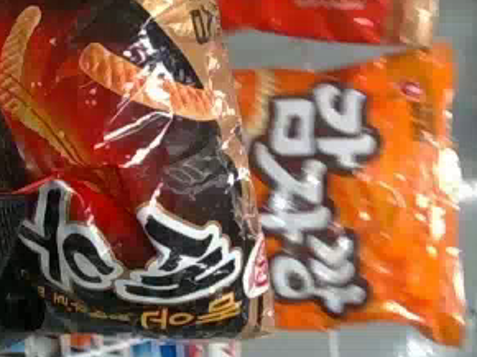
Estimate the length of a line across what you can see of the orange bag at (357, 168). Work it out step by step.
Real size ≈ 13.7 cm
Endpoints: (344, 70), (379, 319)
Size in the image = √((379 - 344)² + (319 - 70)²) = 251 px
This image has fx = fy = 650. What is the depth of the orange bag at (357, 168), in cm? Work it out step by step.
Distance = focal length × real size / size in the image = 650 × 13.7 / 251 = 35.5 cm
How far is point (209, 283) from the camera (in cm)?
20.6
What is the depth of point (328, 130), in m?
0.343
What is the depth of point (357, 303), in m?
0.347
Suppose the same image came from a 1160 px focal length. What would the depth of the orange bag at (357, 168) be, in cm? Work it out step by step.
Distance = focal length × real size / size in the image = 1160 × 13.7 / 251 = 63.3 cm
